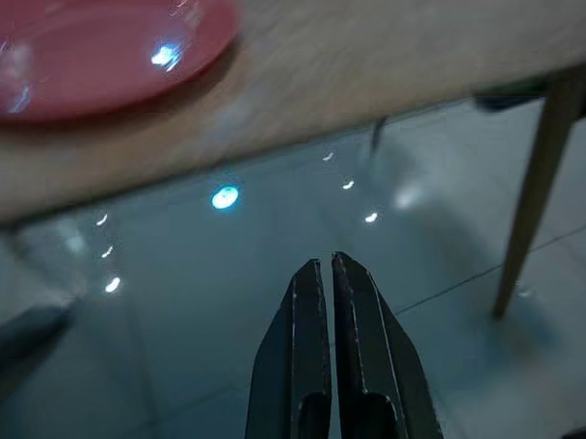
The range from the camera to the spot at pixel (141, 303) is 90 cm.
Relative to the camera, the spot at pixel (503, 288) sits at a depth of 84 cm.
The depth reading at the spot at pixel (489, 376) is 80 cm.
